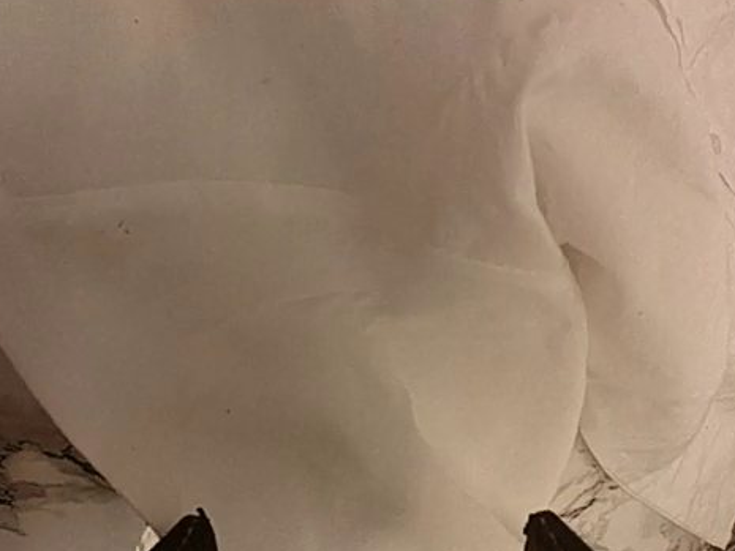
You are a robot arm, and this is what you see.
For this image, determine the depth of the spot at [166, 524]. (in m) 0.123 metres.
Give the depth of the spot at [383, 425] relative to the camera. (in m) 0.149 metres.
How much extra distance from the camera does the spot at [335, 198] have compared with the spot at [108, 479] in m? 0.025 metres.
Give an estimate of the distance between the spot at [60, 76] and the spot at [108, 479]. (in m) 0.098 metres.
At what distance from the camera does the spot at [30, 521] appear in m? 0.106 metres.
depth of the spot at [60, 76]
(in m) 0.105 metres.
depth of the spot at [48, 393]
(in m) 0.108 metres.
